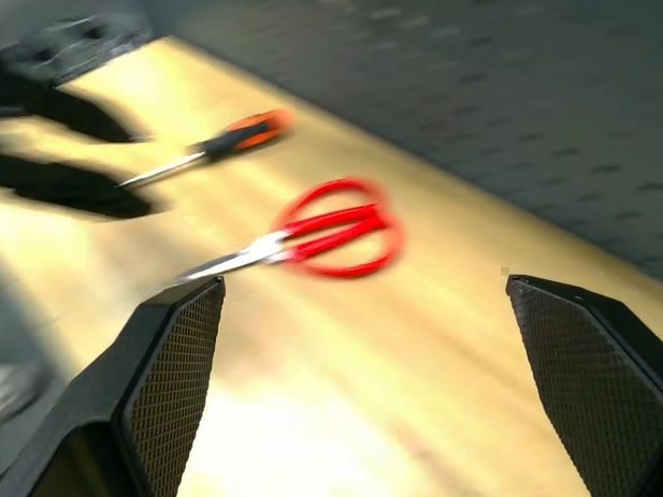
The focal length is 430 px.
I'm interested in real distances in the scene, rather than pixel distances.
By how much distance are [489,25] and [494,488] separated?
0.845 feet

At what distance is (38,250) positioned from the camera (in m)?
0.33

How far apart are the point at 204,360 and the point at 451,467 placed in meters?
0.18

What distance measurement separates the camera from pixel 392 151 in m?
0.38

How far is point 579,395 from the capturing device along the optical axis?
0.08m

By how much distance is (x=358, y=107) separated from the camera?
381 mm

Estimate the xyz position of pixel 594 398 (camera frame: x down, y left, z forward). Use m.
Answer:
(0.026, -0.045, 0.073)

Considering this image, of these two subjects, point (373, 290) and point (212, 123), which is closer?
point (373, 290)

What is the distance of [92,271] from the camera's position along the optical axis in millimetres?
317

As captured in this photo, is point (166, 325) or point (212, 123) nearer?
point (166, 325)

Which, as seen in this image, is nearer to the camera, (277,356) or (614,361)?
(614,361)

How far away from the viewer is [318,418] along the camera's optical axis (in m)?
0.24

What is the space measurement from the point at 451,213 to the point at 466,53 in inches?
4.48

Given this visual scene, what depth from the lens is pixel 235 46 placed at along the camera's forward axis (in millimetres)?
455

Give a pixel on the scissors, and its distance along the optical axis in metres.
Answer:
(329,231), 0.327 metres

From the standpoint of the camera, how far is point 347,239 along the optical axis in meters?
0.32

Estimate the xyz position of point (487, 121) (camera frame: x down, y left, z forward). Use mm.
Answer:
(-89, -109, 298)

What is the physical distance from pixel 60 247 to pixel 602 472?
1.226 ft
